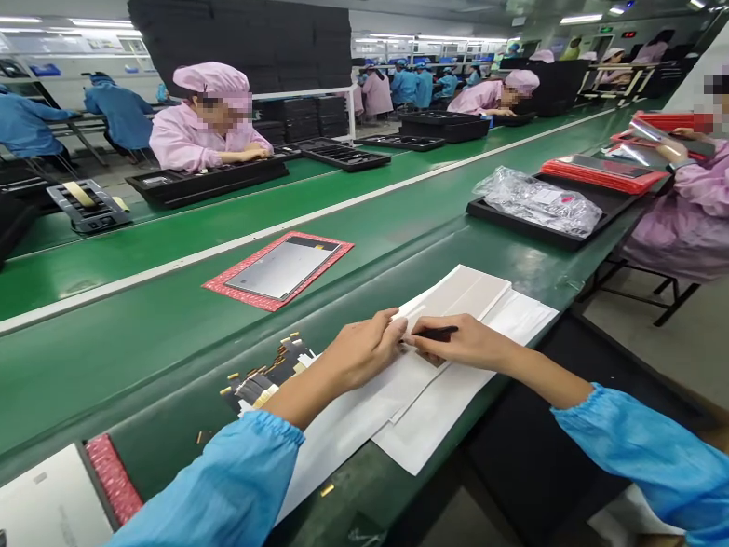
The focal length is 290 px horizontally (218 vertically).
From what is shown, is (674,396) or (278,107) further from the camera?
(278,107)

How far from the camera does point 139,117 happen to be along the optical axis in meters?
3.018

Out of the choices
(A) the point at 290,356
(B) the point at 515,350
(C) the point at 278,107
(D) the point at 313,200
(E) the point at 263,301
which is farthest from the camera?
(C) the point at 278,107

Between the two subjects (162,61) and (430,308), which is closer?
(430,308)

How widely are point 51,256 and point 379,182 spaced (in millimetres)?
1020

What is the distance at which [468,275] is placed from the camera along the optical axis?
1.830 ft

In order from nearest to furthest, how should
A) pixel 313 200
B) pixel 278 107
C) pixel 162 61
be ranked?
pixel 313 200 → pixel 162 61 → pixel 278 107

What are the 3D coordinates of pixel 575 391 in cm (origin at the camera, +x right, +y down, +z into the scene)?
(22.6, 16.6, 33.2)

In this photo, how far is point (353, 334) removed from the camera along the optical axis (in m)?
0.374

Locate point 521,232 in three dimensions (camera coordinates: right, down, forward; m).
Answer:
(0.395, -0.137, 0.717)

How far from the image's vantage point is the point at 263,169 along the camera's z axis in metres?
1.026

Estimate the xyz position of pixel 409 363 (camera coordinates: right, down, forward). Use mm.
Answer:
(62, 161, 421)

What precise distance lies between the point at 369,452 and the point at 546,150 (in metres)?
2.219

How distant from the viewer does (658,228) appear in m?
0.972

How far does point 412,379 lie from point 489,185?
699mm

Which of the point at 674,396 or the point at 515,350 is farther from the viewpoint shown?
the point at 674,396

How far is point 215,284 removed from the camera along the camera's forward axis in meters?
0.599

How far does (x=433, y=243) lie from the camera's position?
679mm

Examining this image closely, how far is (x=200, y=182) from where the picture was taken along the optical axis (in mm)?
939

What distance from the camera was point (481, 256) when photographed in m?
0.641

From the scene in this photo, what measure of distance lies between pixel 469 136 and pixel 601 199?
38.27 inches

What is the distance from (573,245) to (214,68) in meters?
1.221

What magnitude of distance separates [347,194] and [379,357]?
821mm
